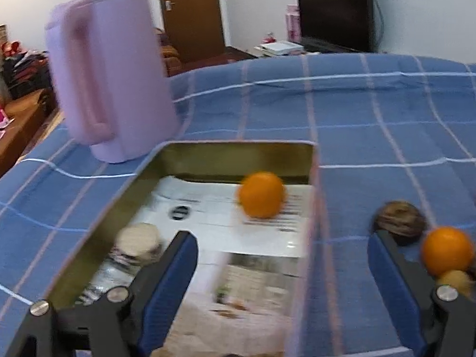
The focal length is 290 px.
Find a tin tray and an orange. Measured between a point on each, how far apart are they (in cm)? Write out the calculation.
Tin tray: at (308, 239), depth ≈ 15.3 cm
Orange: at (262, 194), depth ≈ 22.2 cm
Gap in the image plane ≈ 3.3 cm
Depth gap = 22.2 − 15.3 = 6.9 cm
Distance = √(gap in the image plane² + depth gap²) = √(3.3² + 6.9²) = 7.6 cm
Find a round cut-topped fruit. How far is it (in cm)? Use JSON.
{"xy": [139, 244], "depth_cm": 17.4}
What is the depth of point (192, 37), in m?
3.85
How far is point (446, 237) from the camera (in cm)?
16.2
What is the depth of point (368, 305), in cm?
15.9
